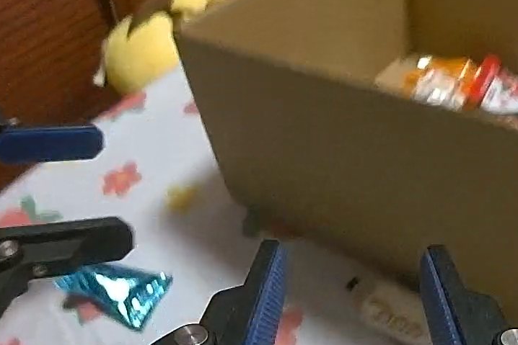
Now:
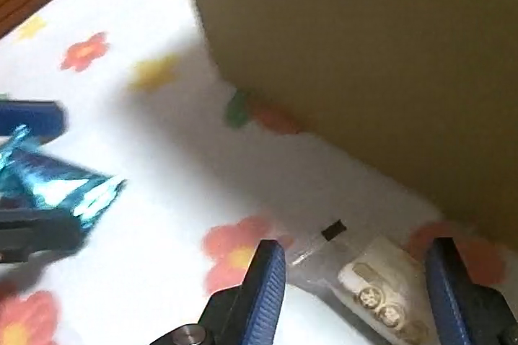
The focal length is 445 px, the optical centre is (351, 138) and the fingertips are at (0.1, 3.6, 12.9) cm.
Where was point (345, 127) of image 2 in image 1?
[337, 230]
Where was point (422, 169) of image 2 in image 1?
[403, 254]
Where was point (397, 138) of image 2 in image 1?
[380, 232]
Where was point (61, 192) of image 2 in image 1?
[123, 288]
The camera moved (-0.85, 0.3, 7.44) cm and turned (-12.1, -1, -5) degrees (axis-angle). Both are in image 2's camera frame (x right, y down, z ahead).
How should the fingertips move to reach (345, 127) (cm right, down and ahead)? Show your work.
Same point in image 1: (337, 230)
Lens distortion: small
Without the rotation = (337, 230) rotated by (12.1, 1, 5) degrees = (341, 134)
Disparity in y = 134 - 127 = 7 px, too small to triangulate
Depth by eye ≈ 14.6 cm
Right of the camera = (x - centre x) × depth / focal length = (345 - 351) × 14.6 / 445 = -0.2 cm
Down from the camera = (y - centre y) × depth / focal length = (127 - 138) × 14.6 / 445 = -0.4 cm
Offset = (right, down, depth) - fingertips = (-0.2, -0.4, 14.6) - (0.1, 3.6, 12.9) = (-0.3, -4.0, 1.7) cm
Between the fingers? no
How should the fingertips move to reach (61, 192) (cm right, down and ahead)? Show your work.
Same point in image 1: (123, 288)
Lens distortion: too large to triangulate
Depth by eye ≈ 14.4 cm
Right of the camera ≈ -11.2 cm
Down from the camera ≈ 2.1 cm
Offset = (right, down, depth) - fingertips = (-11.2, 2.1, 14.4) - (0.1, 3.6, 12.9) = (-11.3, -1.5, 1.5) cm
Between the fingers? no
